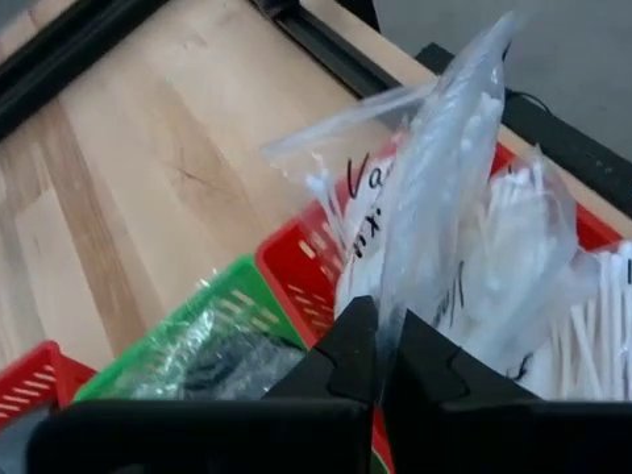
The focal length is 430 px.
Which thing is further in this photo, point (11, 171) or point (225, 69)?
point (11, 171)

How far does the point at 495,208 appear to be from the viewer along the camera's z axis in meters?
0.15

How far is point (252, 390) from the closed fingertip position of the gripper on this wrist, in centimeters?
8.0

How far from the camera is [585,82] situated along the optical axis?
1.08 m

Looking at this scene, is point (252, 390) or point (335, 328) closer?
point (335, 328)

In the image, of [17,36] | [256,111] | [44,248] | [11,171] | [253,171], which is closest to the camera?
[253,171]

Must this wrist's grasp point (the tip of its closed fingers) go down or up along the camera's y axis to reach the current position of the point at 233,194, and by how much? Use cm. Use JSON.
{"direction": "up", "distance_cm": 4.8}

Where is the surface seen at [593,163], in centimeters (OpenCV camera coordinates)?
(37.8, -10.0, 56.3)

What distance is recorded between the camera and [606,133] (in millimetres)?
1014

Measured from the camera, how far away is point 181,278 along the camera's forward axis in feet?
0.92

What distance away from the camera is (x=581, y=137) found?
0.59 meters

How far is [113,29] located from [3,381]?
32.7cm

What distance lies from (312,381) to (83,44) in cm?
45.4

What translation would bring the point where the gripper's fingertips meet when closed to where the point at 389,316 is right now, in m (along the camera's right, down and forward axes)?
(0.000, -0.002, -0.018)

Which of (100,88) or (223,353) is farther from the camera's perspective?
(100,88)

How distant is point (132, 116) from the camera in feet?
1.19

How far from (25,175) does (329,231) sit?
0.33 meters

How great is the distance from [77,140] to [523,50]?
4.013 ft

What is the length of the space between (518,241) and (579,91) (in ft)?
3.90

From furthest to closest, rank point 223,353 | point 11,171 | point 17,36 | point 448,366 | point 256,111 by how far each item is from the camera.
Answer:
point 17,36 → point 11,171 → point 256,111 → point 223,353 → point 448,366

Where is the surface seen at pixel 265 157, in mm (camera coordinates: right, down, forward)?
(-34, -54, 292)

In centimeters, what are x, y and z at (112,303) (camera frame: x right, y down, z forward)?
(-13.7, 4.5, 29.2)

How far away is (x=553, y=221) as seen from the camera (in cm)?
14.0

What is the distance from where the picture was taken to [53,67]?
1.337ft

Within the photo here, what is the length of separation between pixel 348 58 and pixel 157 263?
18.6 cm

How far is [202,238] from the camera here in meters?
0.29

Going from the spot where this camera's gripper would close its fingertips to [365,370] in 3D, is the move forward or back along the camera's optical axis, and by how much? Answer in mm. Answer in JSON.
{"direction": "back", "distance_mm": 41}
